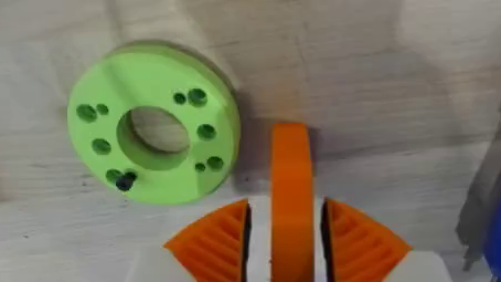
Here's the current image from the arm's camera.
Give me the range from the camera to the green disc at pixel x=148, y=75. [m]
0.194 meters
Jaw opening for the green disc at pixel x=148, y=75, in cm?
8.6 centimeters
